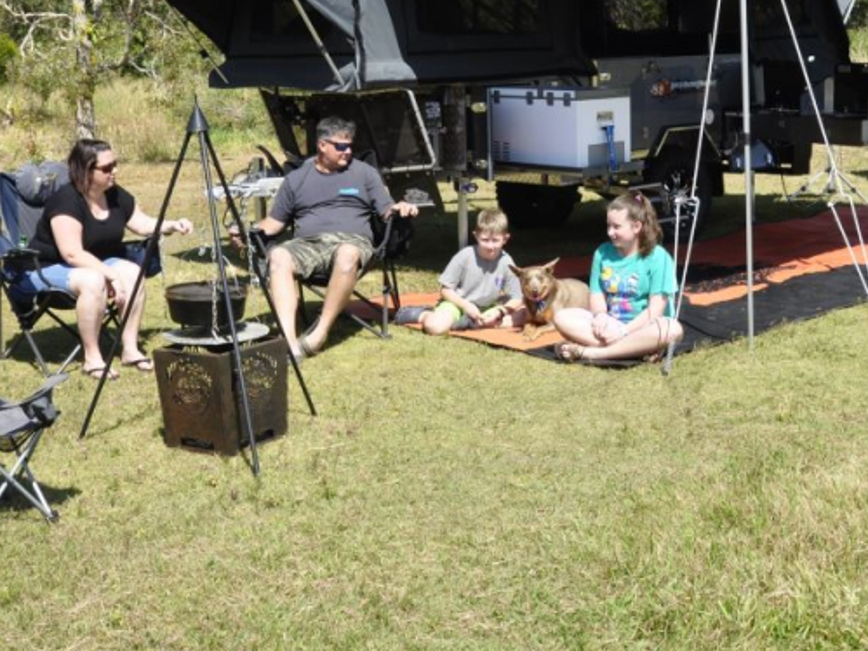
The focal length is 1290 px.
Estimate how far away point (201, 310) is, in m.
5.457
